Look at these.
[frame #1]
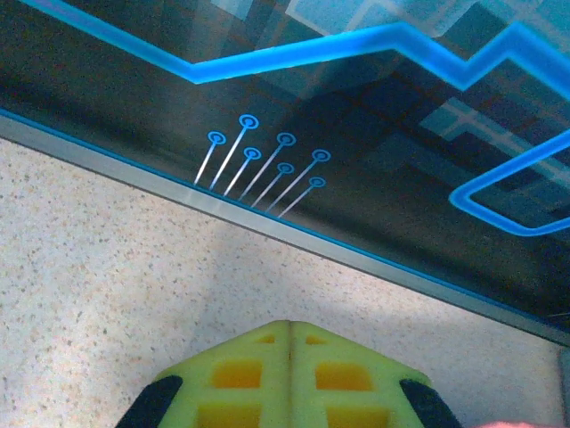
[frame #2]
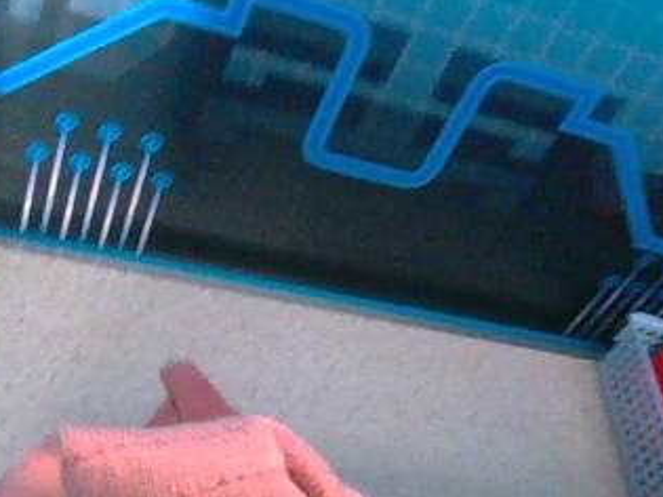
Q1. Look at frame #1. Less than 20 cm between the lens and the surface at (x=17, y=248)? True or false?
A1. false

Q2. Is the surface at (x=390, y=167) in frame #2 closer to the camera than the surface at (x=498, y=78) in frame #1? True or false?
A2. false

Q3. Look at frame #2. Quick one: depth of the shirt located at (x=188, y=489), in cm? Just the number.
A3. 8.1

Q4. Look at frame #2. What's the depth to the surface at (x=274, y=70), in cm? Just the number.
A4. 67.9

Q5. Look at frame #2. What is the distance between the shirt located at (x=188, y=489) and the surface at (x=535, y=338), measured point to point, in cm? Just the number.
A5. 88.7

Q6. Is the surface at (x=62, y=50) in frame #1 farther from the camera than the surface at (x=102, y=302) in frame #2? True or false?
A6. false

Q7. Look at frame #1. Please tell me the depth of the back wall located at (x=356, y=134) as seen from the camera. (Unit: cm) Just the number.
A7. 29.1

